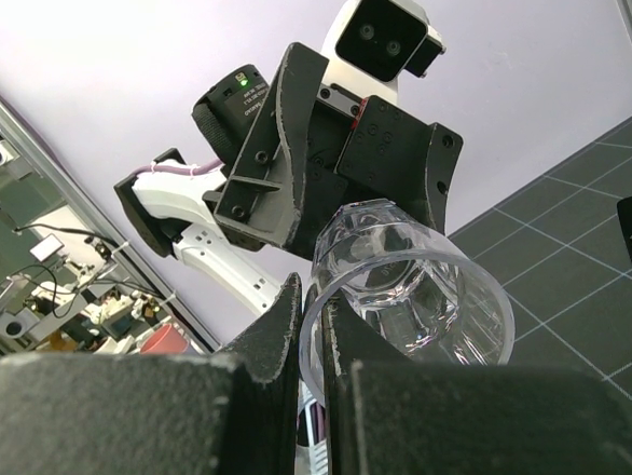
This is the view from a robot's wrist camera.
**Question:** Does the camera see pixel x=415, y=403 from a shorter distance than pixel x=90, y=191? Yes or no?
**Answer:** yes

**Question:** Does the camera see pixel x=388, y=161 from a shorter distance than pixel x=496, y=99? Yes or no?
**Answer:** yes

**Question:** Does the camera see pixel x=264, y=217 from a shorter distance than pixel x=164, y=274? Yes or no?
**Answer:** yes

